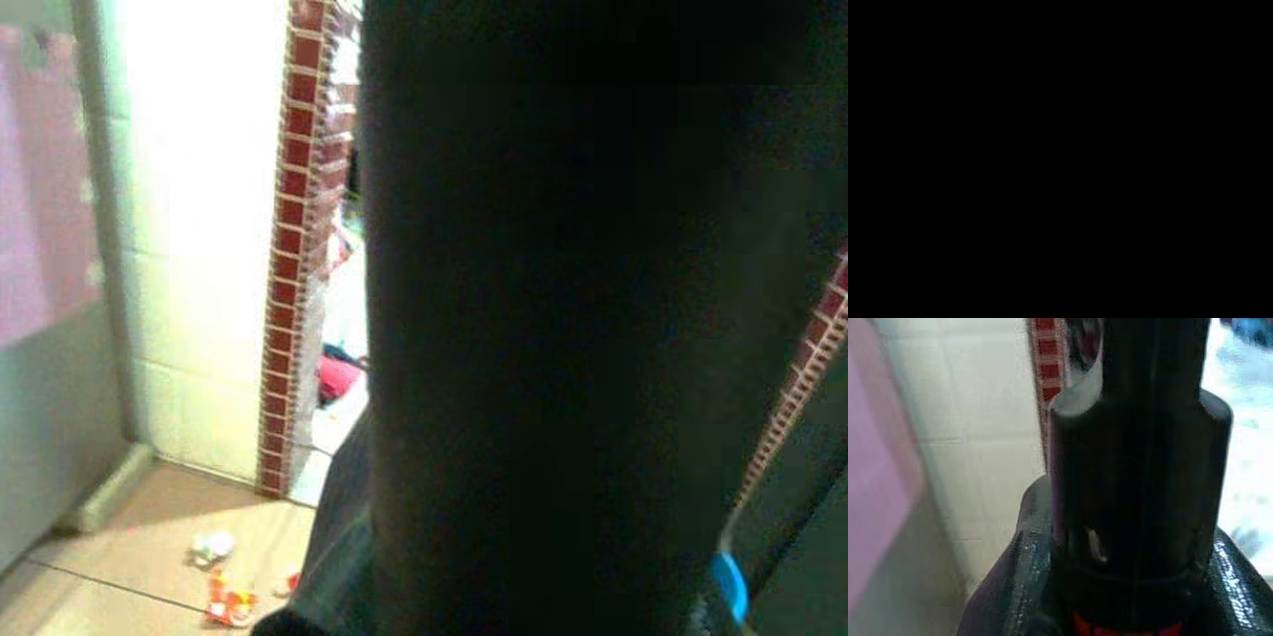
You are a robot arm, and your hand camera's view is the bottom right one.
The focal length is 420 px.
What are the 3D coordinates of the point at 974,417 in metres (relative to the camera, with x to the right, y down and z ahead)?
(-0.192, -0.133, 0.945)

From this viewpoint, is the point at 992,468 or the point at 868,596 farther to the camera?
the point at 992,468

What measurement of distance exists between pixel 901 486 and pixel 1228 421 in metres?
0.79

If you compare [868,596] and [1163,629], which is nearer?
[1163,629]

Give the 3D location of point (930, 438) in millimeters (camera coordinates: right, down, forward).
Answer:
(-302, -88, 978)

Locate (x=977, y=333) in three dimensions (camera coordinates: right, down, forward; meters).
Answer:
(-0.168, -0.290, 0.863)

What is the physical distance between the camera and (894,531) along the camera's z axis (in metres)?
0.73

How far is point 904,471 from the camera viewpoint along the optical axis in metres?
0.80

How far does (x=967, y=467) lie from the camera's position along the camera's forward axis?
1.01 metres

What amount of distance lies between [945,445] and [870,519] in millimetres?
352

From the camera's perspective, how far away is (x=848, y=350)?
0.67 m

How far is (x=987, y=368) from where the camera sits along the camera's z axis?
35.12 inches

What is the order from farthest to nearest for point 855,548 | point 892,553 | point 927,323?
point 927,323
point 892,553
point 855,548

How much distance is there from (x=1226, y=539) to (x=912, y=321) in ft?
3.02

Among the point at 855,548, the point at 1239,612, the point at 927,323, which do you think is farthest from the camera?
the point at 927,323

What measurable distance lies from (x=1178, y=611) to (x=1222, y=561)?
12 mm

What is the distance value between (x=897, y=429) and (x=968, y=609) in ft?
2.62

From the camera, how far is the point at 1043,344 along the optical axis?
33.67 inches

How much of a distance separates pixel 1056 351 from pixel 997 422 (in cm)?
21.0

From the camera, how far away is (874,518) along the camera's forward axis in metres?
0.68

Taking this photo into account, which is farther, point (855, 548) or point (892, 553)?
point (892, 553)

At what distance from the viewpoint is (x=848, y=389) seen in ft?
2.13

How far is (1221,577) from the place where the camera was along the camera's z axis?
0.06 m
